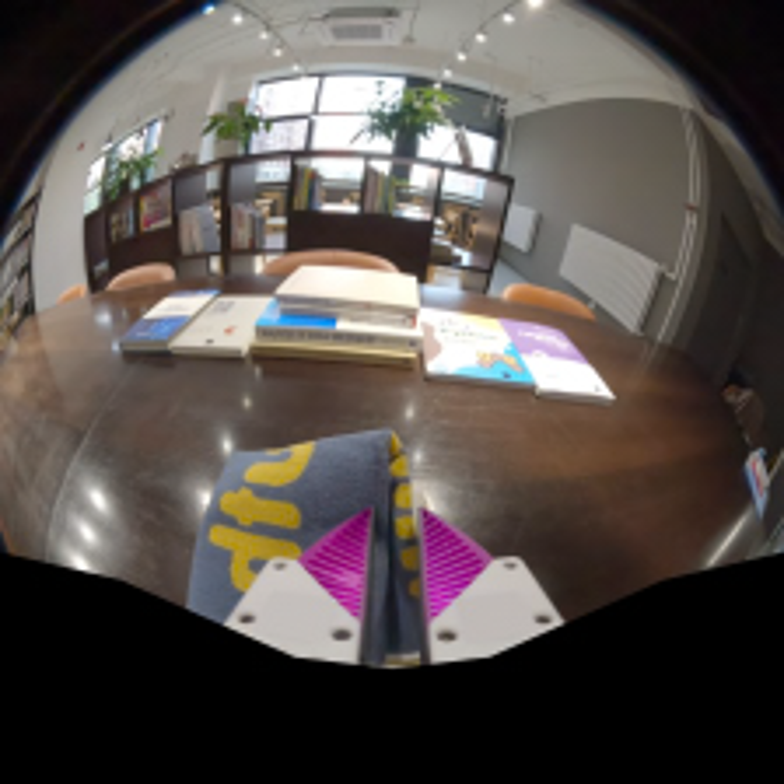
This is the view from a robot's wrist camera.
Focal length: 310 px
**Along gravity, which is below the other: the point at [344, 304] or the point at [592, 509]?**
The point at [592, 509].

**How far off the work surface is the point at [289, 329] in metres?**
Approx. 0.045 meters.

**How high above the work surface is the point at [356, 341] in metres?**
Approx. 0.032 meters.

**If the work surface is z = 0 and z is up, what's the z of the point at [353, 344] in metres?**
Approx. 0.027 meters.

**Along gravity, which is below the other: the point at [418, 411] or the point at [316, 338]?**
The point at [418, 411].

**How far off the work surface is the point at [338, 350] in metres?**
Approx. 0.020 meters.

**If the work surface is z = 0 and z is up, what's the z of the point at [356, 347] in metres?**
Approx. 0.024 meters.

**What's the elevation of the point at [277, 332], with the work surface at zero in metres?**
Approx. 0.040 meters.

